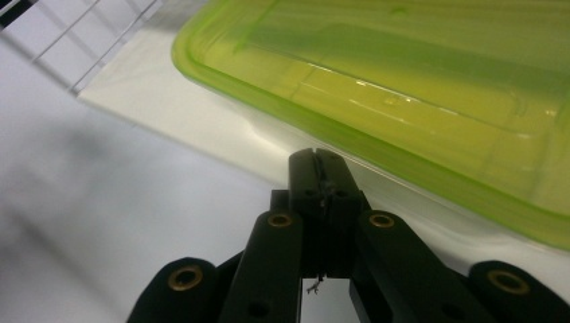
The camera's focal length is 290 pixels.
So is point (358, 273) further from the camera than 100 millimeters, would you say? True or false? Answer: False.
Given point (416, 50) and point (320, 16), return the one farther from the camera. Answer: Given point (416, 50) and point (320, 16), the farther one from the lens is point (320, 16).
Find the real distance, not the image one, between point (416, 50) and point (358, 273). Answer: The real-world distance between point (416, 50) and point (358, 273) is approximately 125 millimeters.
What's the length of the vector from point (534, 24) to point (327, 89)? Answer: A straight line from point (534, 24) to point (327, 89) would be 102 millimeters long.
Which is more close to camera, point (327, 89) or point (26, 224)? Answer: In this photo, of point (327, 89) and point (26, 224), the one closer to the camera is point (327, 89).
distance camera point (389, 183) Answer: The range from the camera to point (389, 183) is 117 millimeters.
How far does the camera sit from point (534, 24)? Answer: The camera sees point (534, 24) at a depth of 139 millimeters.
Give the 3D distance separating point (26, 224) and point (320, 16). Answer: In the real scene, point (26, 224) and point (320, 16) are separated by 221 millimeters, point to point.
